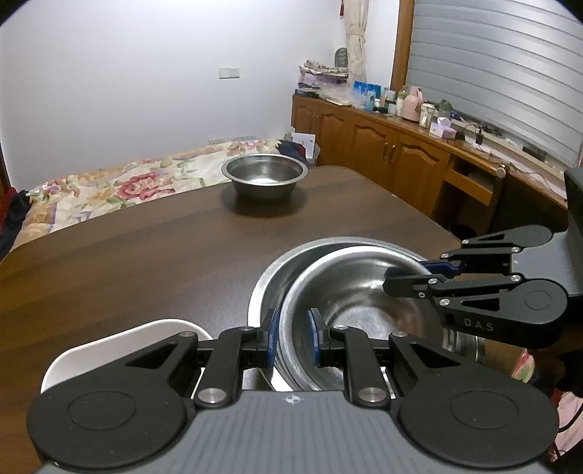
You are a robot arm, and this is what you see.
The photo places the larger steel basin at 288,266 at a depth of 0.192 m.
From the smaller steel bowl at 265,176 to the white plate at 109,343 it is 0.355 m.
The estimated distance from the larger steel basin at 288,266 to the shiny steel bowl at 350,292 is 0.056 m.
